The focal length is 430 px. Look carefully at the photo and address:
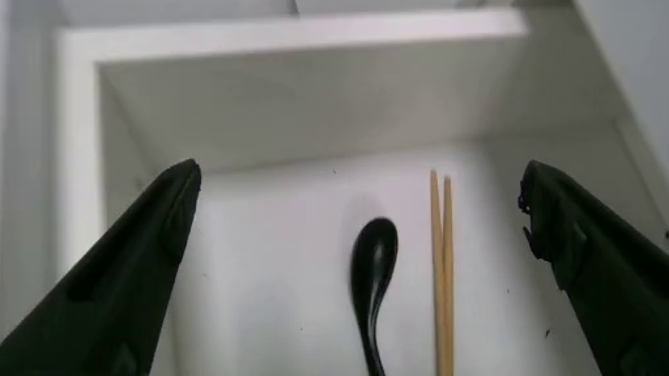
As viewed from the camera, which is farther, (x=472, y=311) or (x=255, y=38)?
(x=472, y=311)

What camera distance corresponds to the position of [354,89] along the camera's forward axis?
245 millimetres

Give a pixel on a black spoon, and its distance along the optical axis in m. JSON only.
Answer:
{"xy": [374, 300], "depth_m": 0.284}

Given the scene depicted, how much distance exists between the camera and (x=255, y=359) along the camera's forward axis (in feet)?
0.904

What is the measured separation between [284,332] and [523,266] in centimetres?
17.3

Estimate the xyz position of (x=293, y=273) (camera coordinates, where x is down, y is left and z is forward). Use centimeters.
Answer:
(5.8, 2.8, 29.2)

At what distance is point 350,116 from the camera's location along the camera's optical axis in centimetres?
27.1

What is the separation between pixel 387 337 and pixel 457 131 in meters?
0.155

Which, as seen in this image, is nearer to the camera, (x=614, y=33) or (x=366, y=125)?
(x=614, y=33)

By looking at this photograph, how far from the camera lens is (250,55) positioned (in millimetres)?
204

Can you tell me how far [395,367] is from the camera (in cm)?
27.8

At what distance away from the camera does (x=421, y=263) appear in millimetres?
300

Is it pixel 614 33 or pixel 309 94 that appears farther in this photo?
pixel 309 94

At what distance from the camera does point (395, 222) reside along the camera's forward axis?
308 millimetres

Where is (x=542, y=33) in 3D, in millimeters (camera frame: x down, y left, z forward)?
(-84, -113, 228)

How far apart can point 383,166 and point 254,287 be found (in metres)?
0.127

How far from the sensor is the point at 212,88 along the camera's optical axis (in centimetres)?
22.1

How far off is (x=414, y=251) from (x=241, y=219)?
0.124 metres
